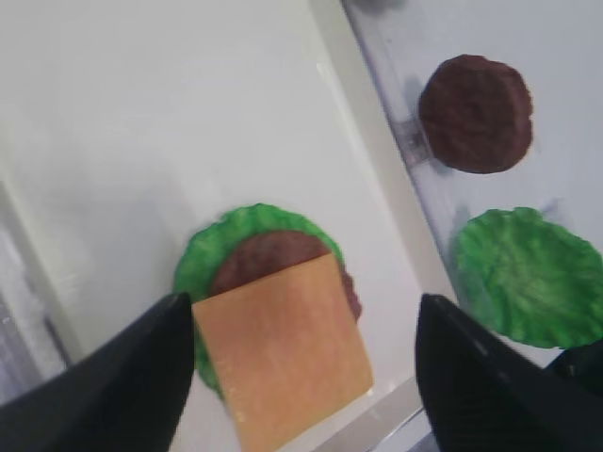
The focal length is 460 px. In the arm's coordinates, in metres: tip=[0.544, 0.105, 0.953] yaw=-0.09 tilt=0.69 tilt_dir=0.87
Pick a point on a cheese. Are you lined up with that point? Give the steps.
Cheese: pixel (281, 336)
Spot straight below the gripper: (199, 300)
Offset right in the picture ≈ 0.043 m
Offset up in the picture ≈ -0.019 m
Picture right, in the arm's axes = (cos(yaw), sin(yaw)) = (cos(-0.09), sin(-0.09)) = (0.996, -0.090)
Picture up, in the arm's axes = (-sin(yaw), cos(yaw)) = (0.090, 0.996)
Move = offset right × picture right + offset up × picture up = 0.043 × (0.996, -0.090) + (-0.019) × (0.090, 0.996) = (0.041, -0.023) m
Goal = tip + move = (0.544, 0.105) + (0.041, -0.023) = (0.585, 0.082) m
Distance to move = √(0.041² + (-0.023)²) = 0.047 m
Lined up (within 0.02 m)? 0.047 ≥ 0.02, so no
